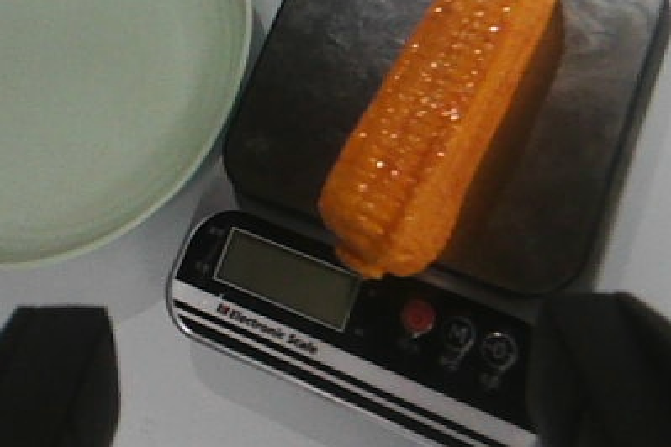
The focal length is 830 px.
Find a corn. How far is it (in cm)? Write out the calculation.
Pixel: (397, 184)
Edge pixels: (393, 64), (503, 119)
Span in pixels = sqrt((503 - 393)^2 + (119 - 64)^2) = 123 px
True span ≈ 4.0 cm
Distance from the camera = focal length * true span / span in pixels = 830 * 4.0 / 123 = 27.0 cm
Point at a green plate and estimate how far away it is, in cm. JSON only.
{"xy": [49, 41], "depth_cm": 38.5}
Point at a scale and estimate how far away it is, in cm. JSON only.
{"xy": [422, 352], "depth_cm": 29.0}
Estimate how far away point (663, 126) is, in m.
0.316
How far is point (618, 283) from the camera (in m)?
0.303
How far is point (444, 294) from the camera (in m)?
0.293
